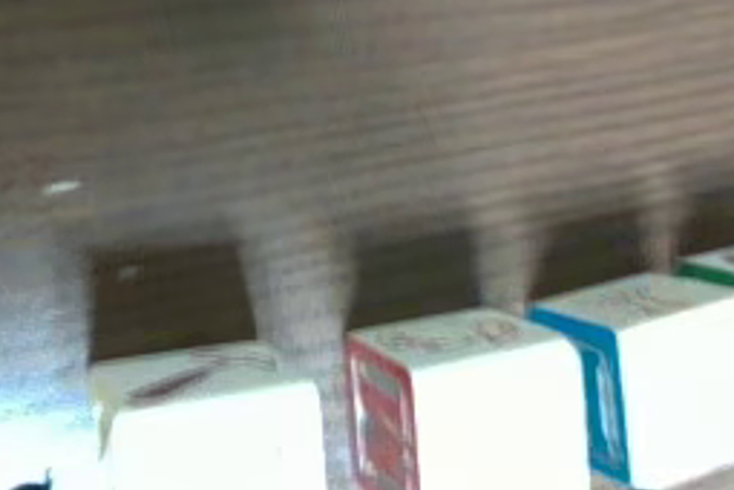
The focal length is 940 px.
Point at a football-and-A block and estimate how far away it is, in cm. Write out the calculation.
Pixel: (208, 416)
Endpoints: (111, 486), (323, 458)
Apparent size = sqrt((323 - 111)**2 + (486 - 458)**2) = 214 px
Actual size ~ 3.0 cm
Depth = focal length * actual size / apparent size = 940 * 3.0 / 214 = 13.2 cm
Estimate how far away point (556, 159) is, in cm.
18.4
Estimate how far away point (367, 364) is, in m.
0.16
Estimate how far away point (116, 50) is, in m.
0.15
